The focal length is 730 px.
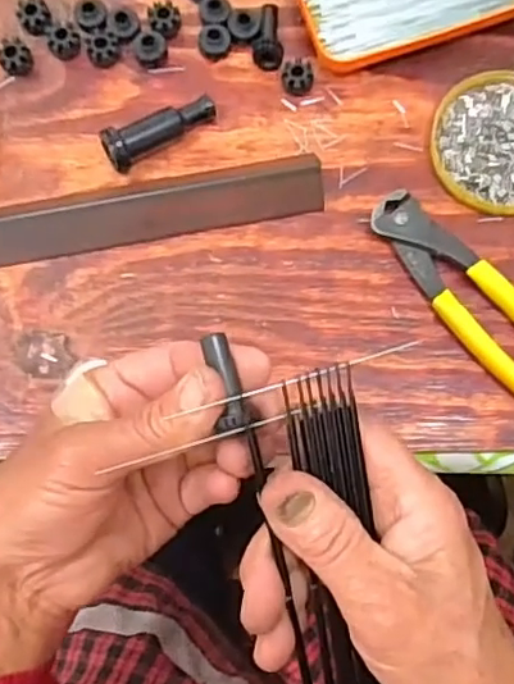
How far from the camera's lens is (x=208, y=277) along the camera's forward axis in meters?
0.418

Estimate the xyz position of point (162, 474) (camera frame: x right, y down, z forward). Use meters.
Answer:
(-0.040, 0.056, 0.305)

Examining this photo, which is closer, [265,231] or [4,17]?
[265,231]

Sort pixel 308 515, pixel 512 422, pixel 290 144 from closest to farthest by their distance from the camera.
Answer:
pixel 308 515 → pixel 512 422 → pixel 290 144

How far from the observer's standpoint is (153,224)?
422 millimetres

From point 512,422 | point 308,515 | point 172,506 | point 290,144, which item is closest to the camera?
point 308,515

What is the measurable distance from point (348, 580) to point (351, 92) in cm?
30.7

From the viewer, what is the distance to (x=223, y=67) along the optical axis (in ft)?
1.481

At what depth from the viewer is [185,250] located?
422 mm

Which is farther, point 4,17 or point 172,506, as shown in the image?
point 4,17

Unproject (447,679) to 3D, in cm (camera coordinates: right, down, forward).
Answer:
(6.6, 11.7, 24.0)

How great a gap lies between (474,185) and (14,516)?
0.309 metres

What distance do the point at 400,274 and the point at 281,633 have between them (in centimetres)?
22.6

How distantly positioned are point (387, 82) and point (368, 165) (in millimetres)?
56

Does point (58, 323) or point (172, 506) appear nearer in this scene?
point (172, 506)

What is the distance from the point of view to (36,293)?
0.421 metres

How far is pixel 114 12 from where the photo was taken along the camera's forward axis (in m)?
0.455

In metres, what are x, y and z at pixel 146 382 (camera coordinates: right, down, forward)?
(-0.043, 0.016, 0.292)

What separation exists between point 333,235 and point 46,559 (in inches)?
9.51

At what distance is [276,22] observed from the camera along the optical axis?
45.5 cm

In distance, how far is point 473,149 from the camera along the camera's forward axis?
0.431 m

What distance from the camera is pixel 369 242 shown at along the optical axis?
0.422m

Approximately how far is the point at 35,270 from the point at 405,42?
0.257m
